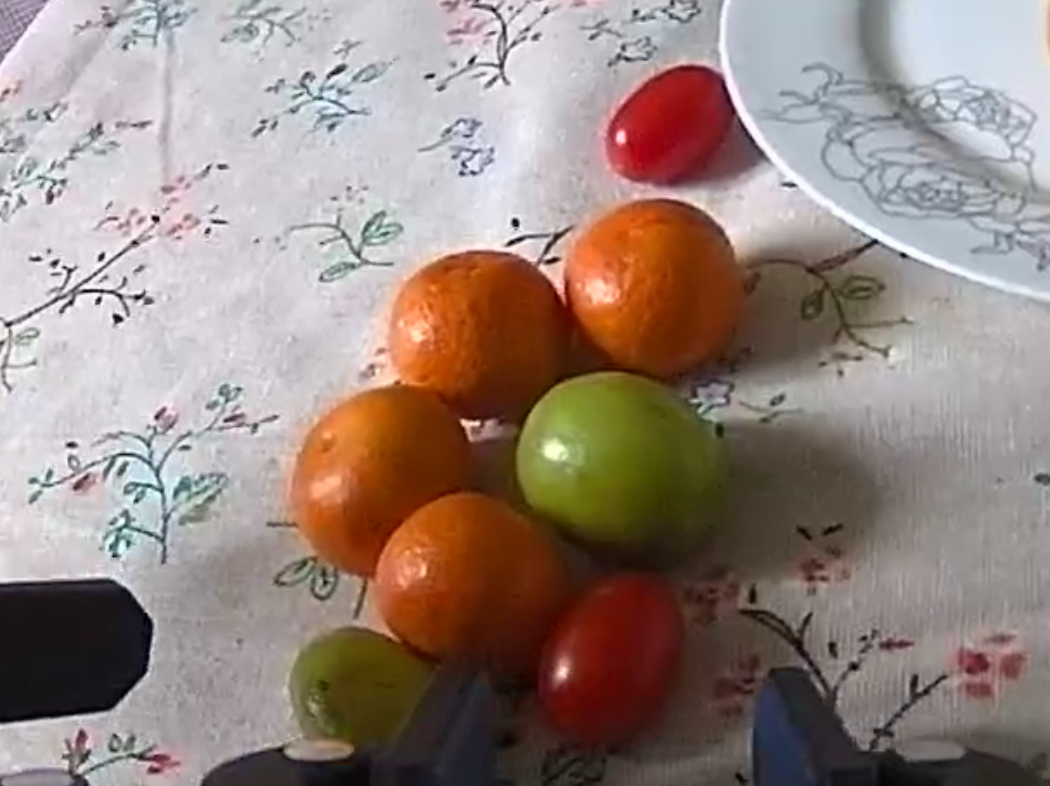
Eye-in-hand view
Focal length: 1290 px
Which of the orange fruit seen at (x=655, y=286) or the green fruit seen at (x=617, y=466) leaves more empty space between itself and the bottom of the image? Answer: the orange fruit
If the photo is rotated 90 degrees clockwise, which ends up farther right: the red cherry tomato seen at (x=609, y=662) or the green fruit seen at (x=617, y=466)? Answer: the green fruit
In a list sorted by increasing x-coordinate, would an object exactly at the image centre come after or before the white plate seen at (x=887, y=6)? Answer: before
